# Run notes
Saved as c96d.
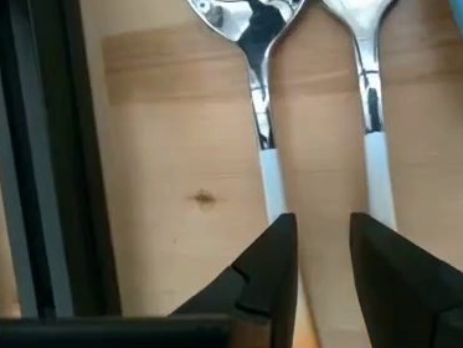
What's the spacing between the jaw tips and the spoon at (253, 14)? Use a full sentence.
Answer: The gap from the gripper tips to the spoon at (253, 14) is around 6.5 cm.
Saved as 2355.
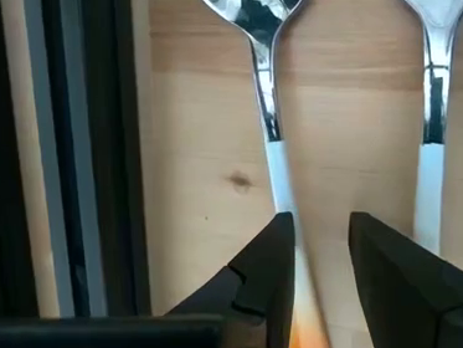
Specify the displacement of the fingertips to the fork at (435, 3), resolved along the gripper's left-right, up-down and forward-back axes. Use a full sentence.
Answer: Your fingertips get to the fork at (435, 3) if you move the hand 2.4 cm to the right, 5.7 cm up and 0.1 cm back.
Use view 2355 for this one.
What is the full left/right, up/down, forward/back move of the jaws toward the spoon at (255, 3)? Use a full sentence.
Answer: Using the gripper's own axes, the move from the fingertips to the spoon at (255, 3) is 1.7 cm to the left, 5.7 cm up and 1.3 cm forward.
